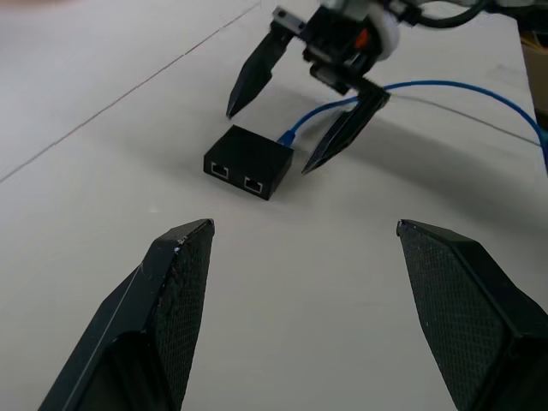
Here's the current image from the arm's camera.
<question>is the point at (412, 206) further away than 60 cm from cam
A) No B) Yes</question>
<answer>A)</answer>
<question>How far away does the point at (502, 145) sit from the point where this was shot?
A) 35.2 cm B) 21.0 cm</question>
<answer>A)</answer>
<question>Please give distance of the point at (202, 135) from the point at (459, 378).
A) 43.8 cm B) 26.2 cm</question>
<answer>B)</answer>
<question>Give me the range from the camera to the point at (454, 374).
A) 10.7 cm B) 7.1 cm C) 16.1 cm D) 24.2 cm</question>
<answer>B)</answer>
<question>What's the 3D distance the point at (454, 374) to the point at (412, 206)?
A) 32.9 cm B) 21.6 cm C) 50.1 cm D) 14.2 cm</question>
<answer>B)</answer>
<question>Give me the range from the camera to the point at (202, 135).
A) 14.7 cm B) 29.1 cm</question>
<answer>B)</answer>
